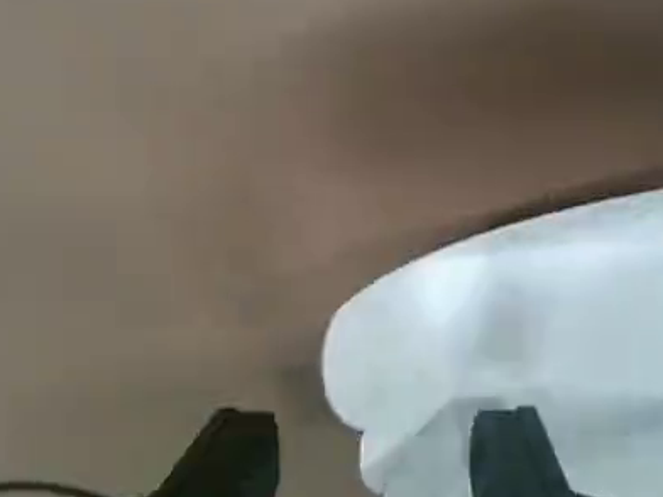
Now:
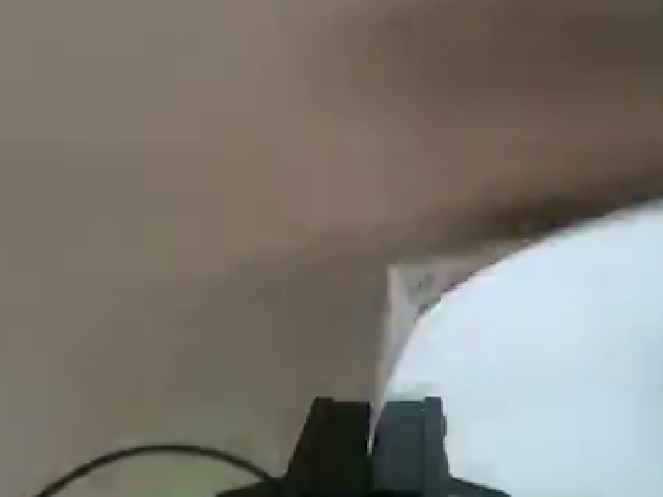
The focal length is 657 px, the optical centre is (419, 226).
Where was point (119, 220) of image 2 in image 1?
[22, 219]
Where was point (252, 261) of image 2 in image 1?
[196, 266]
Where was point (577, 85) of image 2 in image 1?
out of view
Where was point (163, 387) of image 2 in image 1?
[97, 438]
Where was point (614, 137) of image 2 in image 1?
out of view
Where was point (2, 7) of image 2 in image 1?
out of view
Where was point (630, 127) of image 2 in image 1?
out of view
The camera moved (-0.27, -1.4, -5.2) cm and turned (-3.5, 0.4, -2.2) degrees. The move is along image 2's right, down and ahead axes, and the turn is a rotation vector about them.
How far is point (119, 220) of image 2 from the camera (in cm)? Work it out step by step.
Match in image 1: (22, 219)
Lens distortion: small
With the camera's turn undone = (22, 219) rotated by (3.5, -0.4, 2.2) degrees = (16, 163)
Shift in x = 16 - 119 = -103 px
Pixels from centre = 16 - 419 = -403 px
Depth = (focal length · move right - pixels from centre · move ahead) / shift = (657 · (-0.27) - (-403) · (-5.2)) / (-103) = (-177.39 - 2095.6) / (-103) = -2272.99 / (-103) = 22.1 cm
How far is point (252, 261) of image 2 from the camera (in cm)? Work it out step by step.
Match in image 1: (196, 266)
Lens distortion: small
With the camera's turn undone = (196, 266) rotated by (3.5, -0.4, 2.2) degrees = (191, 217)
Shift in x = 191 - 252 = -61 px
Pixels from centre = 191 - 419 = -228 px
Depth = (focal length · move right - pixels from centre · move ahead) / shift = (657 · (-0.27) - (-228) · (-5.2)) / (-61) = (-177.39 - 1185.6) / (-61) = -1362.99 / (-61) = 22.3 cm
